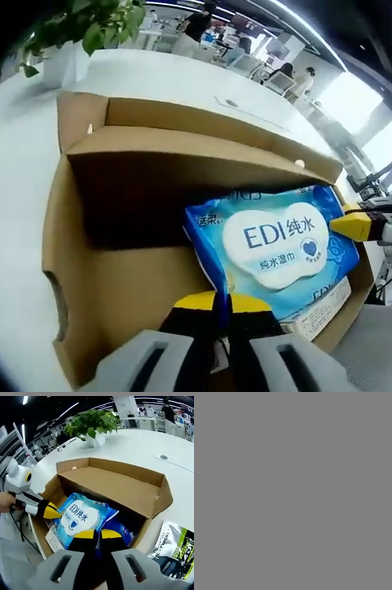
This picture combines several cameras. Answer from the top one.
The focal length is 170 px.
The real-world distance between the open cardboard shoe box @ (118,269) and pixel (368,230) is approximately 240 mm.
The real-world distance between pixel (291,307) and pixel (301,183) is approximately 127 mm.
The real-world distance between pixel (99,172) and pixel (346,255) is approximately 224 mm.
